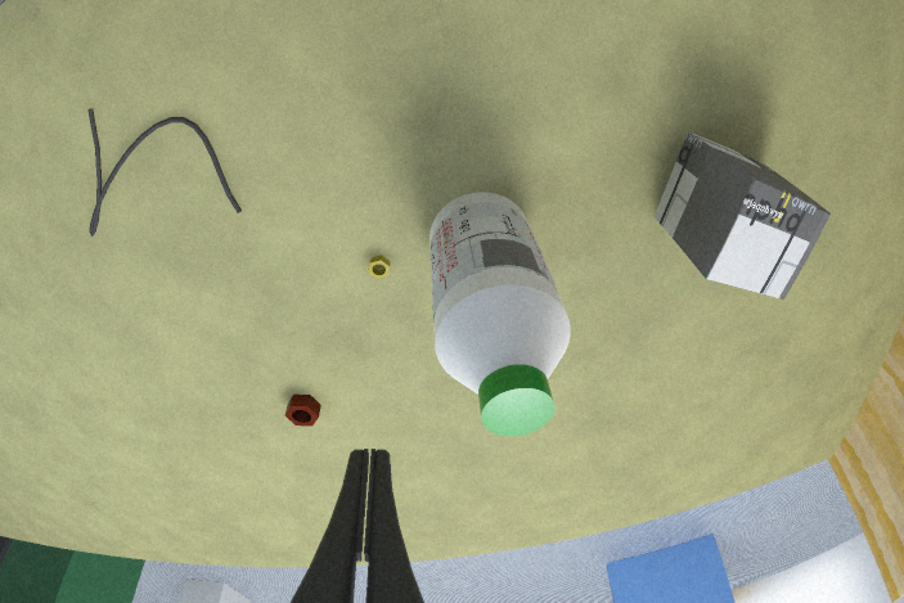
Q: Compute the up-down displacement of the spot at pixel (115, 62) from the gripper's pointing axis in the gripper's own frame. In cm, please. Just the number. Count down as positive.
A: -13.8
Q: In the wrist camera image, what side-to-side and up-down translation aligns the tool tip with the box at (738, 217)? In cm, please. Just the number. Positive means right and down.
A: 18.2, -5.9
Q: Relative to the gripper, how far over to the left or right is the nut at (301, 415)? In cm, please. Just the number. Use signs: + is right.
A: -7.3
